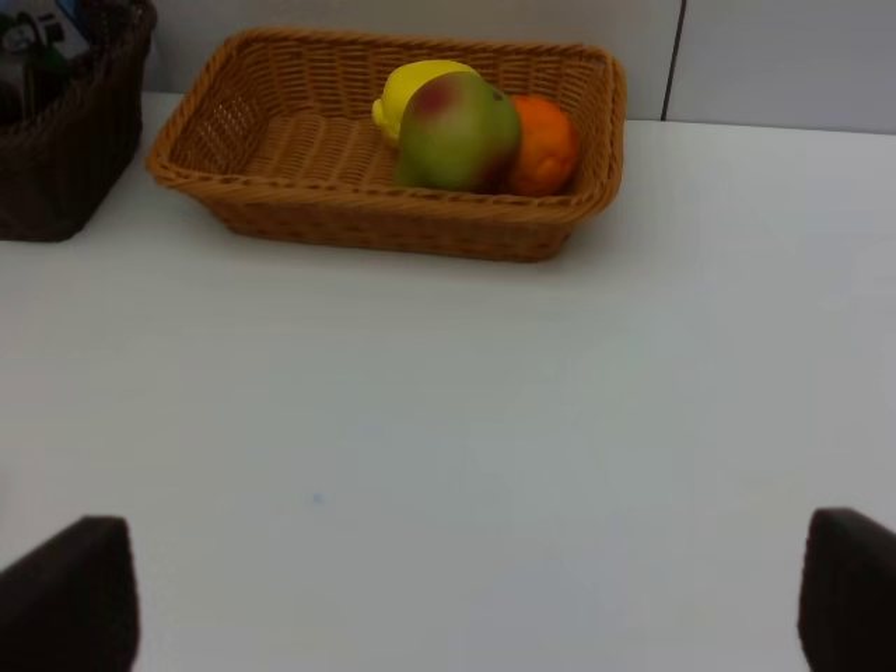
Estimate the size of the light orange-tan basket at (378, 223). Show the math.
Actual size ≈ 30.3 cm
Opposite edges: (162, 129), (623, 157)
Apparent size = √((623 − 162)² + (157 − 129)²) = 462 px
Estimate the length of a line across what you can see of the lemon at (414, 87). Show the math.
Actual size ≈ 6.7 cm
Opposite edges: (375, 121), (447, 60)
Apparent size = √((447 − 375)² + (121 − 60)²) = 94 px
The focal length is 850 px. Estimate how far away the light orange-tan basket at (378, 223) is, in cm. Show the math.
Distance = focal length × actual size ÷ apparent size = 850 × 30.3 ÷ 462 = 55.7 cm
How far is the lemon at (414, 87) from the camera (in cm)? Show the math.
Distance = focal length × actual size ÷ apparent size = 850 × 6.7 ÷ 94 = 60.6 cm
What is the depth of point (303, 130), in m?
0.67
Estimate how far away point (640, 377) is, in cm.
50.4
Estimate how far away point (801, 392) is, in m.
0.49
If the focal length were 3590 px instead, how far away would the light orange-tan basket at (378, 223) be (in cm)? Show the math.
Distance = focal length × actual size ÷ apparent size = 3590 × 30.3 ÷ 462 = 235.4 cm
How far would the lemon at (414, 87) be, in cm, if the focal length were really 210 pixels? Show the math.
Distance = focal length × actual size ÷ apparent size = 210 × 6.7 ÷ 94 = 15.0 cm
